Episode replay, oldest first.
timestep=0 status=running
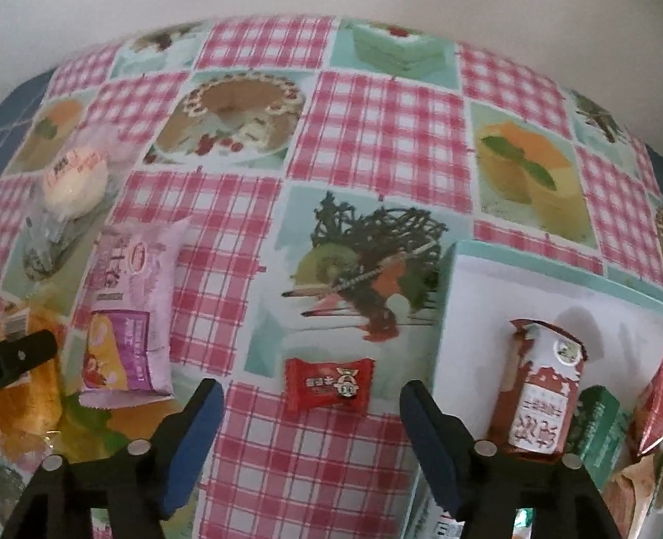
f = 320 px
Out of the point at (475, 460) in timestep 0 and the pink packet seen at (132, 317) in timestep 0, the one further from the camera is the pink packet seen at (132, 317) in timestep 0.
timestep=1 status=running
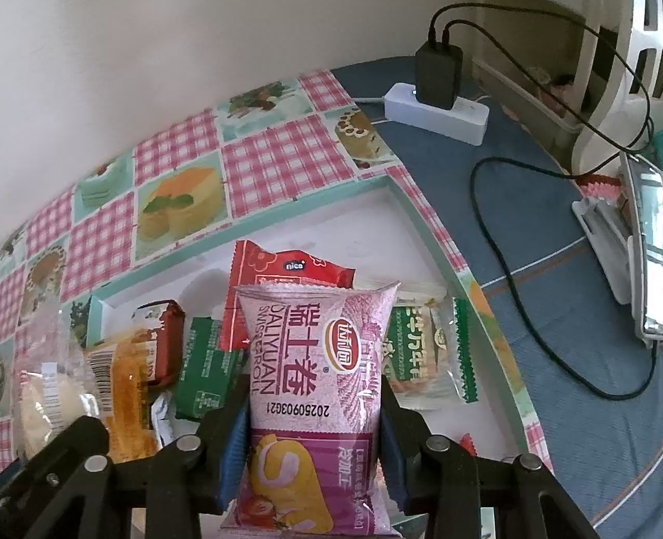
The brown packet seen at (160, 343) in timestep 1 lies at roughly 8.1 in from the camera.
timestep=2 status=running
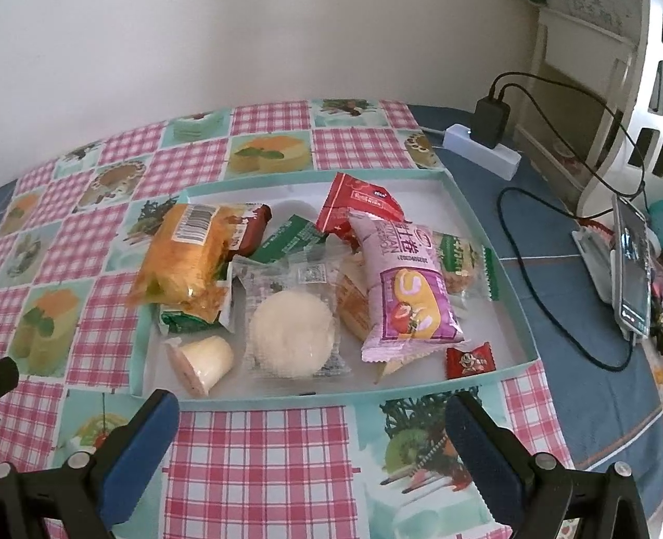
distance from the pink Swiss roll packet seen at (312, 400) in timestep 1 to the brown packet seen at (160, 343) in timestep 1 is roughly 6.6 in
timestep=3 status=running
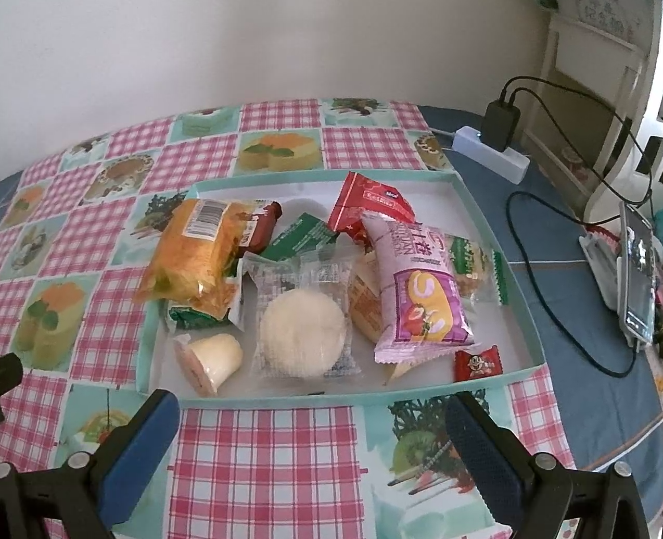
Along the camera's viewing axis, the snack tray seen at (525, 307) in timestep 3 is 8.8 in out.
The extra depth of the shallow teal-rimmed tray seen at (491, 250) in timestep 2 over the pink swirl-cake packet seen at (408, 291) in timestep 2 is 3.5 in.
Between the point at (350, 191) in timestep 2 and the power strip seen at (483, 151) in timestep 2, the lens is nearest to the point at (350, 191) in timestep 2.
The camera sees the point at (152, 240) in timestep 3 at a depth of 12.0 in.
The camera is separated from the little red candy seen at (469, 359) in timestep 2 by 8.2 in.
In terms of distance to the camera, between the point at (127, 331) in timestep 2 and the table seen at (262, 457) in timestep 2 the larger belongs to the point at (127, 331) in timestep 2.
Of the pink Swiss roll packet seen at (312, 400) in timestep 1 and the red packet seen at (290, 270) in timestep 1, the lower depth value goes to the pink Swiss roll packet.
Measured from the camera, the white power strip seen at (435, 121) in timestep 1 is 12.1 in away.
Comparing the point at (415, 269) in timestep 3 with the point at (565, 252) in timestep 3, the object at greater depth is the point at (565, 252) in timestep 3.
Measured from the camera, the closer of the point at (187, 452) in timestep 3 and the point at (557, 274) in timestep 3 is the point at (187, 452) in timestep 3.
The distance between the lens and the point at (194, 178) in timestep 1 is 13.1 in.
